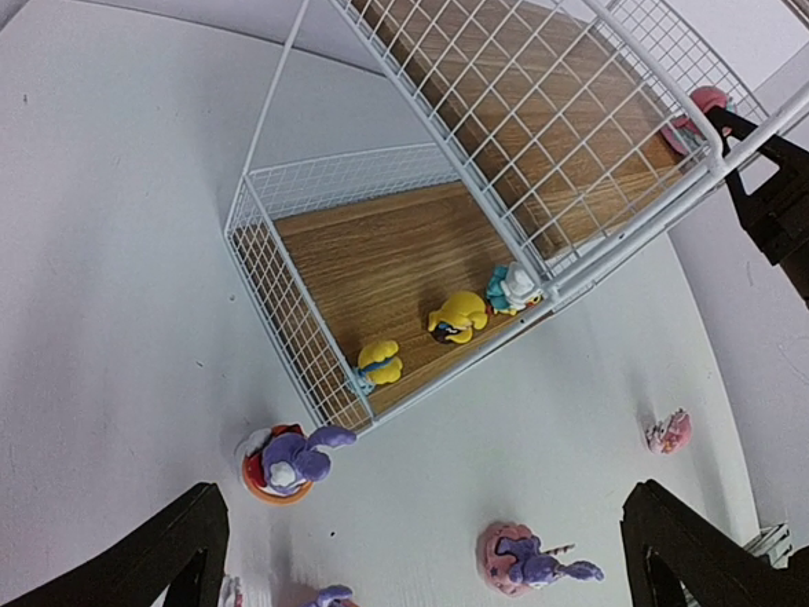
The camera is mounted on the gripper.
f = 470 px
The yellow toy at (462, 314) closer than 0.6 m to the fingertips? yes
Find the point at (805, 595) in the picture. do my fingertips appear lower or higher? higher
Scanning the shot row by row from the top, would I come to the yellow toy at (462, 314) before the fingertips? yes
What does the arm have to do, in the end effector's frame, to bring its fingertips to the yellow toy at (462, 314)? right 0.029 m, down 0.102 m, forward 0.267 m
